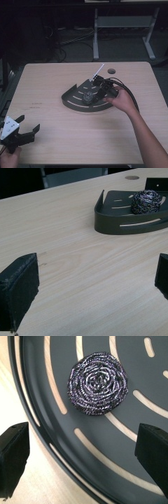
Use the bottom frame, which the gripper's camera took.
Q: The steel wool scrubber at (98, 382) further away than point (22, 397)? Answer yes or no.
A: No
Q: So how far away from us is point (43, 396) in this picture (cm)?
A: 17.8 cm, roughly.
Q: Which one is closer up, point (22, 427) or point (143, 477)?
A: The nearer one is point (22, 427).
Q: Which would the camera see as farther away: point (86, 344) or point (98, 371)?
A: I think point (86, 344).
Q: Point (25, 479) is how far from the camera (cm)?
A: Close to 17.2 cm.
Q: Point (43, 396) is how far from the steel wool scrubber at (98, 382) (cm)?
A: Around 7.2 cm, point to point.
